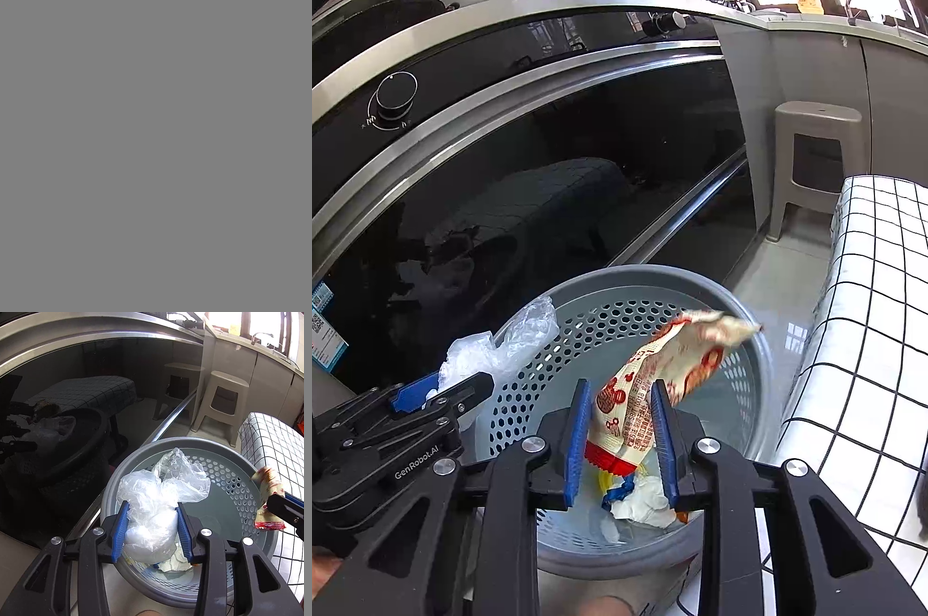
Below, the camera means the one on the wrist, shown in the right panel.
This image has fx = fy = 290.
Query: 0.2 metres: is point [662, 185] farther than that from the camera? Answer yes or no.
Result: yes
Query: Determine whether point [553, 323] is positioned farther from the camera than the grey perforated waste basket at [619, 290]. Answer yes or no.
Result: no
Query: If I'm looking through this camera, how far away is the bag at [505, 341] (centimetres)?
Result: 19.4 centimetres
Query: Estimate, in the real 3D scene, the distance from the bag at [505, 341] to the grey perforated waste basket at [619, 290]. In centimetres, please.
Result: 13.4 centimetres
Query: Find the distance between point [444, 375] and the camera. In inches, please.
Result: 6.9 inches
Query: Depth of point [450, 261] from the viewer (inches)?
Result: 10.5 inches
